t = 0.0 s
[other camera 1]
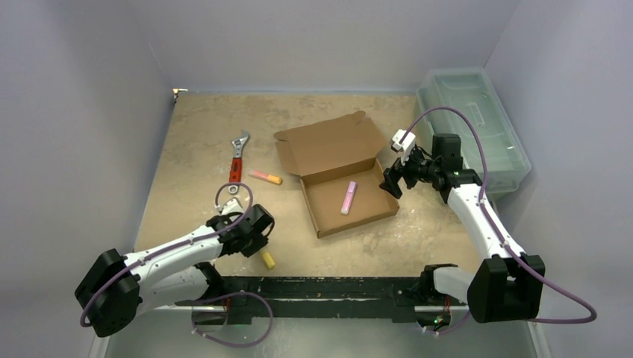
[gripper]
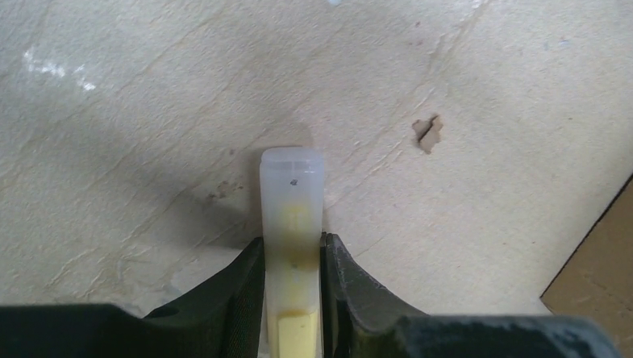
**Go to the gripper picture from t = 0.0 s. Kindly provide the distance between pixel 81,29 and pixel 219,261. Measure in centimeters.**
~9.7 cm.

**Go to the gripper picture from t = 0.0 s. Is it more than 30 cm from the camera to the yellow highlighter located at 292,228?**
No.

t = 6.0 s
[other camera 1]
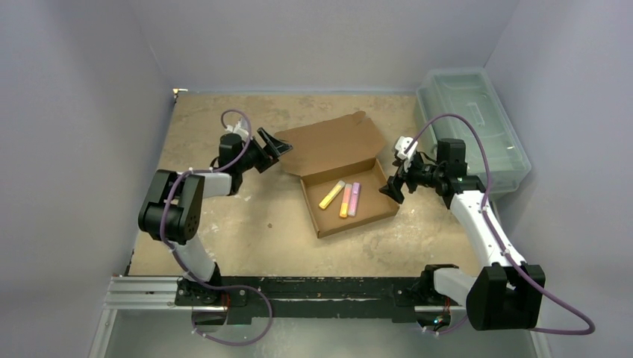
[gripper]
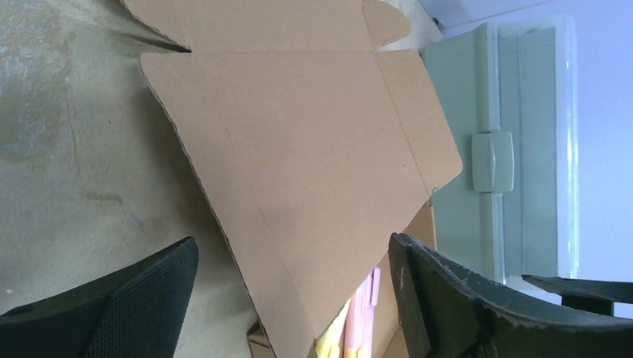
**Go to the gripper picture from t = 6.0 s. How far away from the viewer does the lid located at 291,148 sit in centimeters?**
~23.4 cm.

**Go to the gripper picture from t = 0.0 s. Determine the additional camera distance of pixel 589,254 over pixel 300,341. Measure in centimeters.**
~4.0 cm.

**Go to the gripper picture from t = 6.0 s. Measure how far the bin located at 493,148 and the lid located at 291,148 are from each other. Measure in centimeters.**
~39.8 cm.

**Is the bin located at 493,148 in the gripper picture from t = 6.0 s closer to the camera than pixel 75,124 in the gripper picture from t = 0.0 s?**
No.

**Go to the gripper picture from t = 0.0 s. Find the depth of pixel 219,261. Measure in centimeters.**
~14.9 cm.

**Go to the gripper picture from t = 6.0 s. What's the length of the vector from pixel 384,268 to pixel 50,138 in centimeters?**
~38.1 cm.

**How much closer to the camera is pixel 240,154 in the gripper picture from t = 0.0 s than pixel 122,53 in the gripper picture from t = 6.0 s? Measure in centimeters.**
4.1 cm.

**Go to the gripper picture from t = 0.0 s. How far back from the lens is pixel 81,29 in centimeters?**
~10.1 cm.

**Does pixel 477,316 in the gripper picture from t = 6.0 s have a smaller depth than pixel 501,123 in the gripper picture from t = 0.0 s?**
Yes.

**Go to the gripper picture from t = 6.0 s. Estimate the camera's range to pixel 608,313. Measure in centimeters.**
~36.3 cm.

